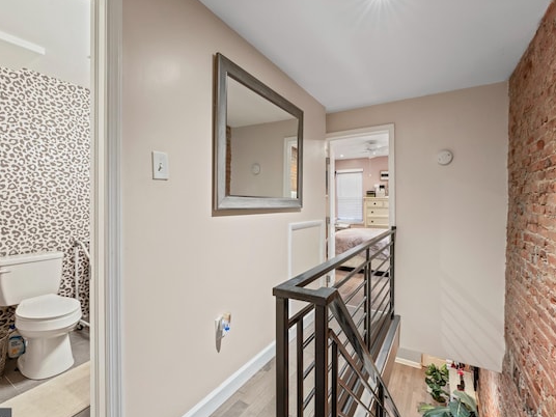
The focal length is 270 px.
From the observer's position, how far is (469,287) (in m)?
2.57

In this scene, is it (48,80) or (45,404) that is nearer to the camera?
(45,404)

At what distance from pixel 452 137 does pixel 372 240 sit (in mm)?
1491

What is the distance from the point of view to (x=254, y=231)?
1961 millimetres

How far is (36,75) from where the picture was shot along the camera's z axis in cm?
235

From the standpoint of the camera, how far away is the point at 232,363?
1.74 metres

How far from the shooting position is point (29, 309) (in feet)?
6.50

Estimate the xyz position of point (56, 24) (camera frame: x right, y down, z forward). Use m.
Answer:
(-1.48, -1.23, 1.77)

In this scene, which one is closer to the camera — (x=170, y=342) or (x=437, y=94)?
(x=170, y=342)

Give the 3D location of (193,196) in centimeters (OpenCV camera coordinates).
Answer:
(-46, -6, 146)

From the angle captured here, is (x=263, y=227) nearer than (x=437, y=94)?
Yes

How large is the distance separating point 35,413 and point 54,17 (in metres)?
2.44

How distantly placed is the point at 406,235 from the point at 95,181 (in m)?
2.77

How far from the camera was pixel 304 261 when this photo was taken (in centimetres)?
265

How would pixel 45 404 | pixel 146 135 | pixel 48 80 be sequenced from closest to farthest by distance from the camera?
1. pixel 146 135
2. pixel 45 404
3. pixel 48 80

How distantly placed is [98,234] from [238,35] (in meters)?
1.49

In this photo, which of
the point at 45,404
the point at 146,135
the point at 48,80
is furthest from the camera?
the point at 48,80

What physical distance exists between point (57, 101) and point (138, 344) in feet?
8.31

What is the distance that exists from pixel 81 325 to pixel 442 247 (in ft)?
12.1

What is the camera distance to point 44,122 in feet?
7.89

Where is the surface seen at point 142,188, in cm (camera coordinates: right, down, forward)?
(-61, -9, 120)

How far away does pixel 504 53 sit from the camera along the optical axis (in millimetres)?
2010

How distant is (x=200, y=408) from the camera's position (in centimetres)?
146
